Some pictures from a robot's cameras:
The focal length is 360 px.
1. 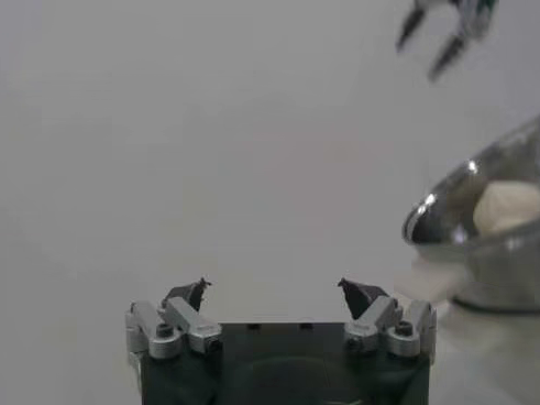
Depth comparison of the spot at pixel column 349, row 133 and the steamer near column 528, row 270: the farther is the spot at pixel column 349, row 133.
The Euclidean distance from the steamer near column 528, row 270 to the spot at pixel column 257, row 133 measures 17.9 inches.
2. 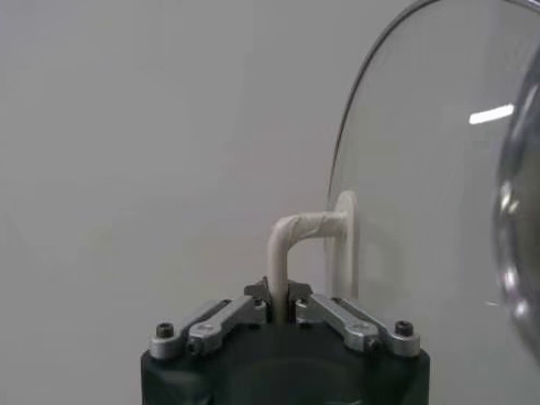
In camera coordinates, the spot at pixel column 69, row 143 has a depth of 21.4 inches.
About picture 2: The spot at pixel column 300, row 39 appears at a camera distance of 20.8 inches.
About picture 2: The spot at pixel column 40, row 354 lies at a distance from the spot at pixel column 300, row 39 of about 24.0 inches.
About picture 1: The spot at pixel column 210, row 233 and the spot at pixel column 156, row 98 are 9.9 inches apart.
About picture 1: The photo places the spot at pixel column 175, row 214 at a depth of 24.6 inches.
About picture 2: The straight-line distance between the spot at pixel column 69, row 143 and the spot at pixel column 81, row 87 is 3.5 inches.
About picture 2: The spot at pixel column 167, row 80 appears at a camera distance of 21.2 inches.
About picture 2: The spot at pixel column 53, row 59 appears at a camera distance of 21.8 inches.
